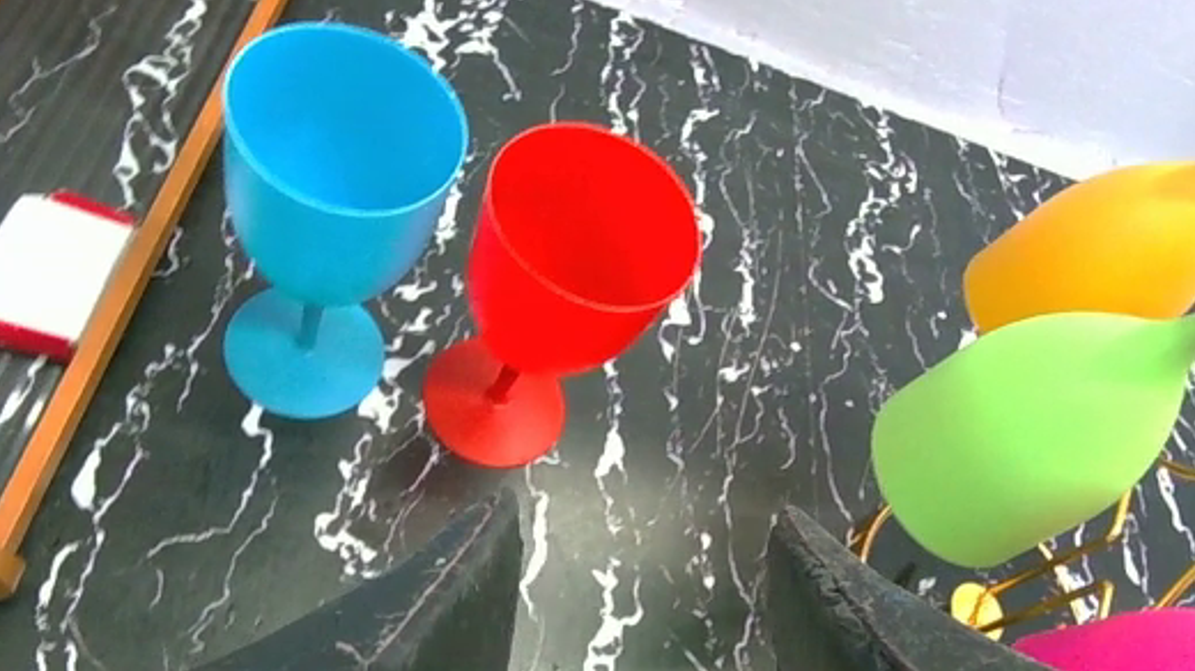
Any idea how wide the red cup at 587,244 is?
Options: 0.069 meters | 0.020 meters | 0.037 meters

0.069 meters

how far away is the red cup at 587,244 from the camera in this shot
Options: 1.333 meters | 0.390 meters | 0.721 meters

0.390 meters

